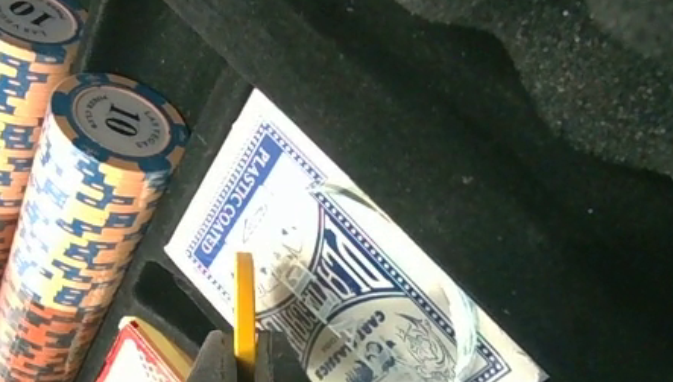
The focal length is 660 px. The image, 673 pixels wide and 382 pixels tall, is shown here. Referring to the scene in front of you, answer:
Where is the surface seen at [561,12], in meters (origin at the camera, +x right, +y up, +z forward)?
(0.026, 0.021, 0.084)

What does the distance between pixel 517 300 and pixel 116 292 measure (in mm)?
155

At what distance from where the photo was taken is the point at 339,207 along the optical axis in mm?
150

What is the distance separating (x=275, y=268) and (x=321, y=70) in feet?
0.25

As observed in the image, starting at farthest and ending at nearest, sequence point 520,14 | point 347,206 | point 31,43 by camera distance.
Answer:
point 31,43 > point 347,206 > point 520,14

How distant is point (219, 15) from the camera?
0.11 meters

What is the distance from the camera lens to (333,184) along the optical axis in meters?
0.15

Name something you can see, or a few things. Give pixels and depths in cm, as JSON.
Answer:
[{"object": "held disc", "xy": [243, 320], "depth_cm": 12.7}]

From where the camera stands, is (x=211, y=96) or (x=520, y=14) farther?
(x=211, y=96)

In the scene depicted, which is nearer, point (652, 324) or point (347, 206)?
point (652, 324)

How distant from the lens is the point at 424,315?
14.6 centimetres

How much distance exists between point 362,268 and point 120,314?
0.339 feet

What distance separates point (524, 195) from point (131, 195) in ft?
0.38

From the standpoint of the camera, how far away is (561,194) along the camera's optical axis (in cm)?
9.3

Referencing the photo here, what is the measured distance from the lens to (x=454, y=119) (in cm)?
9.9

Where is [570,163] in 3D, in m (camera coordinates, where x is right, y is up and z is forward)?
(0.031, 0.003, 0.095)

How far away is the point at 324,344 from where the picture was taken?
6.49 inches

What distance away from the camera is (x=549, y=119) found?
0.09 metres
